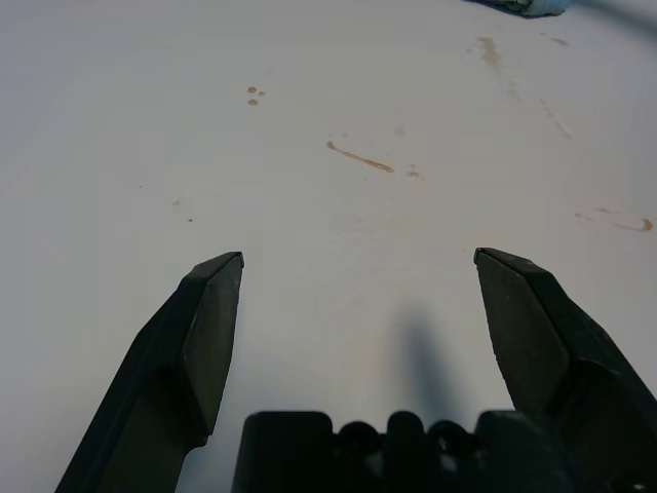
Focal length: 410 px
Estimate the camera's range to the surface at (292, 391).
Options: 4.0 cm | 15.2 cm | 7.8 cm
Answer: 15.2 cm
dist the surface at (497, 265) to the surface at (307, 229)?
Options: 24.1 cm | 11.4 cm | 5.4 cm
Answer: 11.4 cm
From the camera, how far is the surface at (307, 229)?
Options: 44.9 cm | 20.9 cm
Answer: 20.9 cm
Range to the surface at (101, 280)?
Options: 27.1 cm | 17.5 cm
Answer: 17.5 cm
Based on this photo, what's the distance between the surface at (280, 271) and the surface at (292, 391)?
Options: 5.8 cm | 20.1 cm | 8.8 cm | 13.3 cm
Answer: 5.8 cm
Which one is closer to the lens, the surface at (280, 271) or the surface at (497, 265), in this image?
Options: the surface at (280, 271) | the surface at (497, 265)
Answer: the surface at (497, 265)
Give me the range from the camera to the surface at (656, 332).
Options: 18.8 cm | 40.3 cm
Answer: 18.8 cm
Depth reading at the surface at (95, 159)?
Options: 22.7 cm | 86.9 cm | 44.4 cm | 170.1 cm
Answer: 22.7 cm
